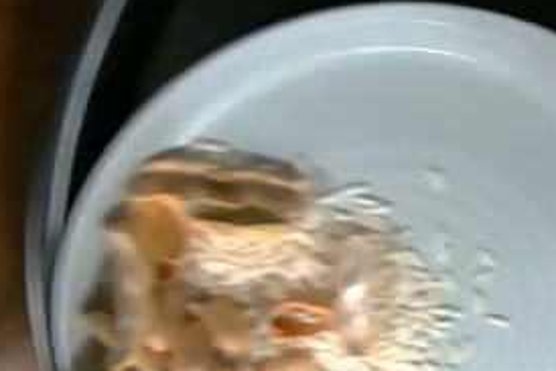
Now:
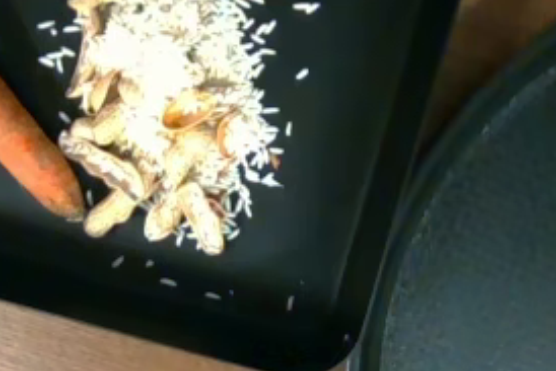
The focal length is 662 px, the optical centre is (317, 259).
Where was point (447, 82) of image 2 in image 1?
out of view
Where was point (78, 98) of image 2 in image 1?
out of view
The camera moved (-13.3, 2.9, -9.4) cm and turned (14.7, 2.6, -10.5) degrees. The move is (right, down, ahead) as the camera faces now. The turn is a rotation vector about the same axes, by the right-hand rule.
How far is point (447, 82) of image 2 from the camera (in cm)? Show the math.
In image 1: out of view, so can't triangulate
Depth ≈ 27.4 cm
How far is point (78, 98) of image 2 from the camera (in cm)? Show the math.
In image 1: out of view, so can't triangulate
Depth ≈ 27.0 cm
